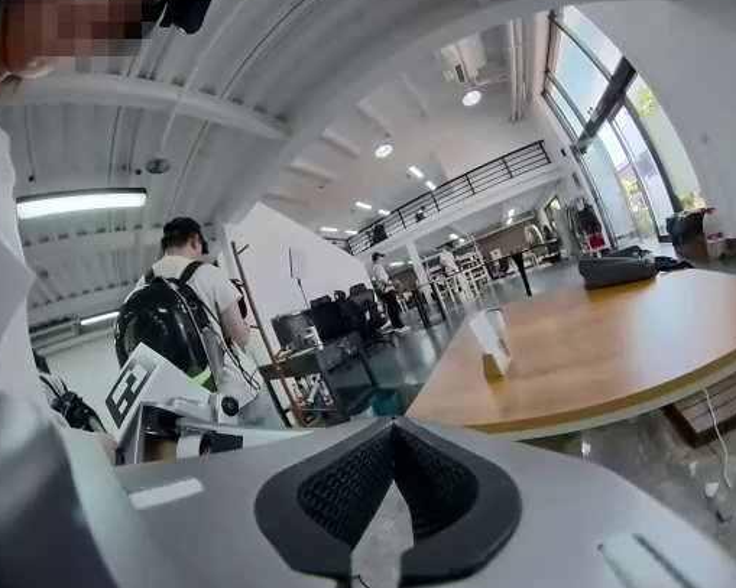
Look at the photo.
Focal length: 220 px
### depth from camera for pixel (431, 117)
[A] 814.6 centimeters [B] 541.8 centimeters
[B]

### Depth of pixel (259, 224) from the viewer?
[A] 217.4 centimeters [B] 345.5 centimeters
[B]

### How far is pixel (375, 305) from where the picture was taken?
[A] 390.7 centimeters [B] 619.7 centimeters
[A]

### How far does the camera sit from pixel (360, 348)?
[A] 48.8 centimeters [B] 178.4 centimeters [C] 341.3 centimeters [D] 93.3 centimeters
[B]

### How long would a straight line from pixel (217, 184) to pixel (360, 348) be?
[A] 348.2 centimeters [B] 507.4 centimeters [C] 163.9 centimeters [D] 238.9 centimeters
[D]

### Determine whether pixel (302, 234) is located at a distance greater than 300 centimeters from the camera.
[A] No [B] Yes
[B]

